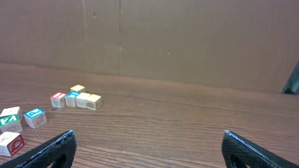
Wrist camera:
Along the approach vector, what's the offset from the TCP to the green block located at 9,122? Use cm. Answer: About 17.5 centimetres
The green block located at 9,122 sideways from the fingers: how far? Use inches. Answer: 11.3 inches left
